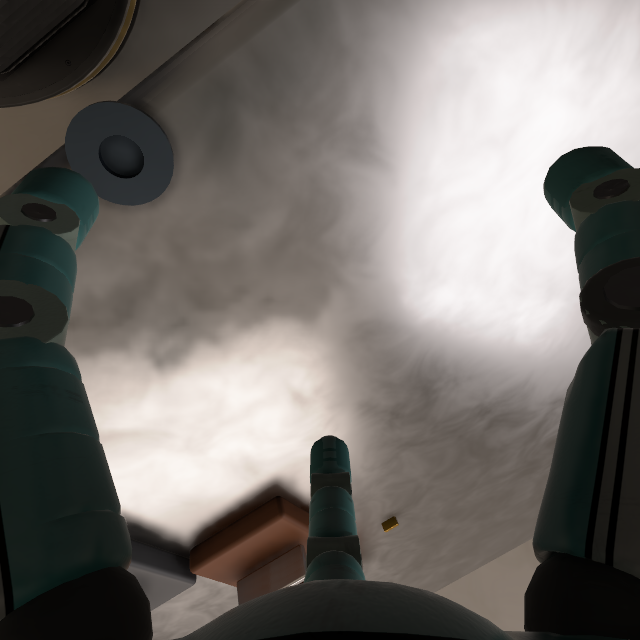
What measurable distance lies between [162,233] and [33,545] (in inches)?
8.69

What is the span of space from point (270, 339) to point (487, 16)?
9.79 inches

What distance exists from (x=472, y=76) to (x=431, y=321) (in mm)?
187

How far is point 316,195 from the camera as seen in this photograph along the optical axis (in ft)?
0.833

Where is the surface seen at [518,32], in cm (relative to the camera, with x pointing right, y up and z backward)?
(11.8, 17.1, -23.1)

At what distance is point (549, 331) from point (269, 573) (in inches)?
16.06

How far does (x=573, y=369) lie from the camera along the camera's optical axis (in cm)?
45.6

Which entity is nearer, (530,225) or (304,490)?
(530,225)

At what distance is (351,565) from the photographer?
119 mm

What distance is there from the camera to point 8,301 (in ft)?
0.219

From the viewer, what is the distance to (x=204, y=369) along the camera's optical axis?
309 mm

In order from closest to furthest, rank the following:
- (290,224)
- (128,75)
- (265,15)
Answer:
1. (265,15)
2. (290,224)
3. (128,75)

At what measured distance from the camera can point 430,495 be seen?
539 millimetres

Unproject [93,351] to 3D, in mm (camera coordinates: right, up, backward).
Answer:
(-160, -22, -274)

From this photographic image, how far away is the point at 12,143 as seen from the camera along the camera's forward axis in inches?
34.46

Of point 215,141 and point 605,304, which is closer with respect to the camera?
point 605,304

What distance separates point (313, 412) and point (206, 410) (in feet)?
0.329

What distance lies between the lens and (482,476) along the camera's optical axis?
1.803 ft

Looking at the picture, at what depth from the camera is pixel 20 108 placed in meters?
0.845

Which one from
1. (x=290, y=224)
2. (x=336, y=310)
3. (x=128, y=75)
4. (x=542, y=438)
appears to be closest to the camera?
(x=290, y=224)

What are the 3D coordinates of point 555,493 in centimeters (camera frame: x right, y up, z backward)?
(3.2, -2.4, -5.3)

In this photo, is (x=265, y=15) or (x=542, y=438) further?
(x=542, y=438)

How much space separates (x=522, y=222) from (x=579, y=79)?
98mm
